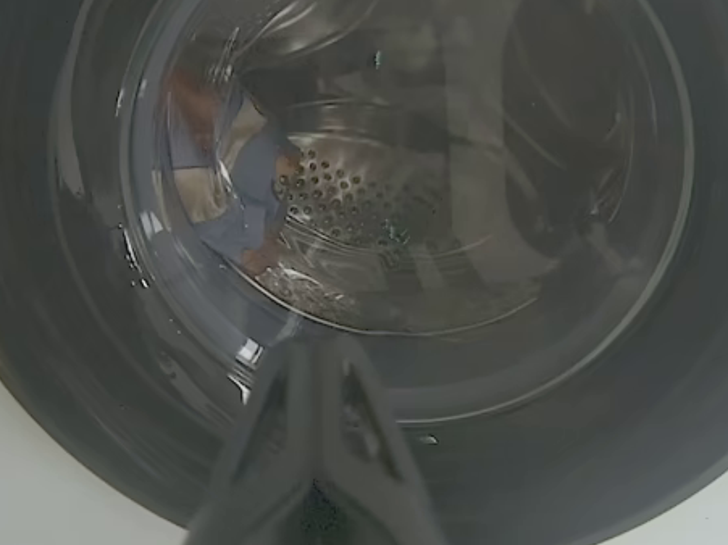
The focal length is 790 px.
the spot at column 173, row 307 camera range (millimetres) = 445
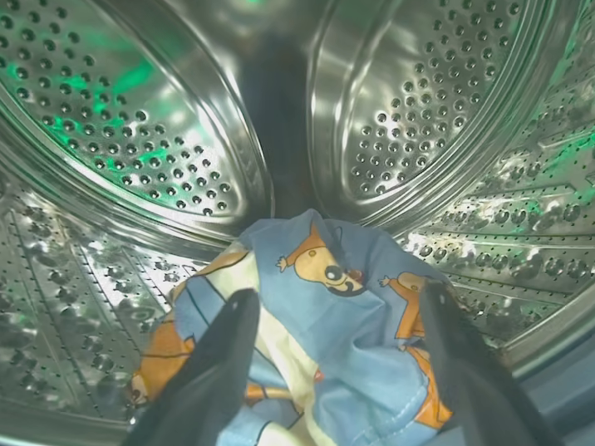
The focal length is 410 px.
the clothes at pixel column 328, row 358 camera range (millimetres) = 167
